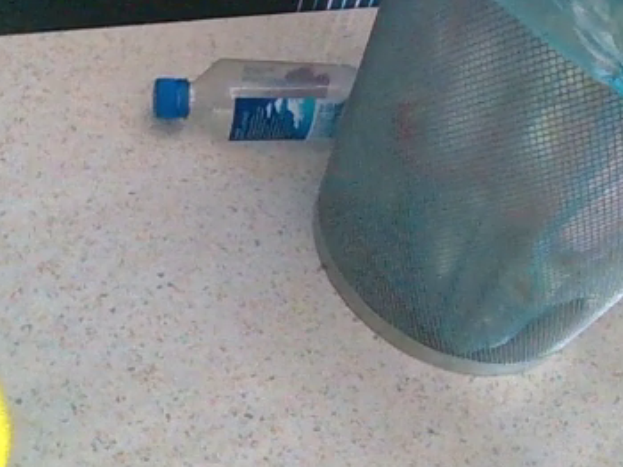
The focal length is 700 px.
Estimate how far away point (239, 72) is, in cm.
52.0
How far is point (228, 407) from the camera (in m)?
0.391
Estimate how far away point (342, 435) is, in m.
0.399
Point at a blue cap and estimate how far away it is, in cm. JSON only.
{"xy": [169, 90], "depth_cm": 50.4}
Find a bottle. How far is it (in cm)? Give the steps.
Location: (241, 98)
Edges: (251, 139), (255, 60)
Span in the image = sqrt((255 - 251)^2 + (139 - 60)^2) = 79 px
True span ≈ 6.0 cm
Distance = focal length * true span / span in the image = 700 * 6.0 / 79 = 53.2 cm
